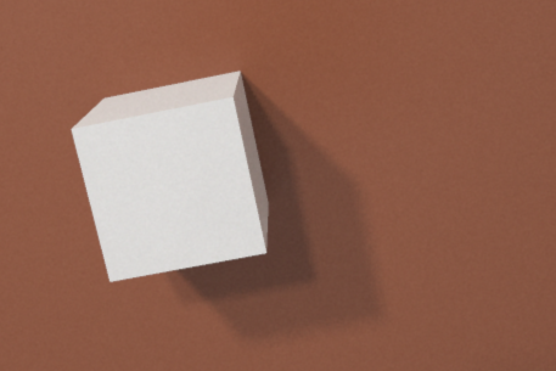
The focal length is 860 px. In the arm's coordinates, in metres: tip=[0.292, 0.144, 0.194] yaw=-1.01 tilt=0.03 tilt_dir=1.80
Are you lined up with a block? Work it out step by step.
Block: pixel (174, 176)
Going straight down, the gripper lands at: (265, 127)
Error right in the image ≈ -0.020 m
Error up in the image ≈ -0.003 m
Image right, in the arm's axes = (cos(yaw), sin(yaw)) = (cos(-1.01), sin(-1.01)) = (0.532, -0.847)
Image up, in the arm's axes = (-sin(yaw), cos(yaw)) = (0.847, 0.532)
Move = error right · image right + error up · image up = -0.020 · (0.532, -0.847) + (-0.003) · (0.847, 0.532) = (-0.013, 0.015) m
New position = tip + move = (0.292, 0.144) + (-0.013, 0.015) = (0.279, 0.159) m
Distance to move = √((-0.013)² + 0.015²) = 0.01985 m
Lined up (within 0.02 m)? 0.01985 < 0.02, so yes
